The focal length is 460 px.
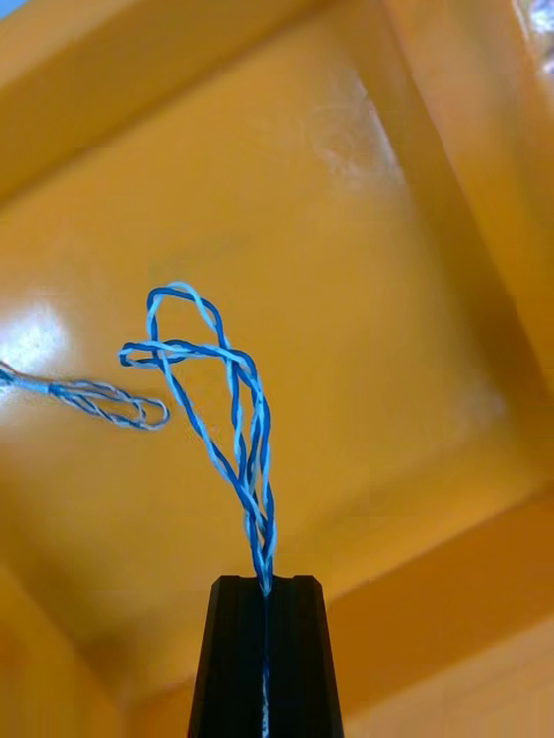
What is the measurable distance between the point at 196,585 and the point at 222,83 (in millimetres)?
253

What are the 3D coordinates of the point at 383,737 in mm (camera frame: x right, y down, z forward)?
(51, 163, 199)

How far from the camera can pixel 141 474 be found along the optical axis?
235 millimetres

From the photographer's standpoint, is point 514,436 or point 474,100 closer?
point 474,100

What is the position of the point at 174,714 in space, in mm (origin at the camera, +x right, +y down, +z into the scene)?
(-51, 191, 248)

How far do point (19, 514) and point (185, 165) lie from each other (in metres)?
0.195

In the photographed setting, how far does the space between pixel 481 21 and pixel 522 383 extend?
0.163m

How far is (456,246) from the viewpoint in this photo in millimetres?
220

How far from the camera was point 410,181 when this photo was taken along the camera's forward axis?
21.3 cm

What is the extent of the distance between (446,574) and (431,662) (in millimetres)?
47

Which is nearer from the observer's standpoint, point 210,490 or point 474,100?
point 474,100

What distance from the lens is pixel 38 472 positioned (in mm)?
232

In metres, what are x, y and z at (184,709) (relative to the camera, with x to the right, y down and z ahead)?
(-0.046, 0.188, 0.248)

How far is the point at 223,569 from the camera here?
25.0cm

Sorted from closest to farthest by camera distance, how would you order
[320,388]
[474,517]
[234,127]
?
[234,127] → [320,388] → [474,517]

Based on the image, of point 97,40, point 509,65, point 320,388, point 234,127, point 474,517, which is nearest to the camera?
point 97,40

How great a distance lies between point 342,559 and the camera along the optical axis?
253 millimetres

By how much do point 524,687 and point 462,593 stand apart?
42 millimetres

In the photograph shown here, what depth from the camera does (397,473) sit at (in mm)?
244

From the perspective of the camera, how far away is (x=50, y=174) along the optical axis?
203 mm

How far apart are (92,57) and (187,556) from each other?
0.753ft

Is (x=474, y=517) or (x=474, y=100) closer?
(x=474, y=100)

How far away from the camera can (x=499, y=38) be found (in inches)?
6.73
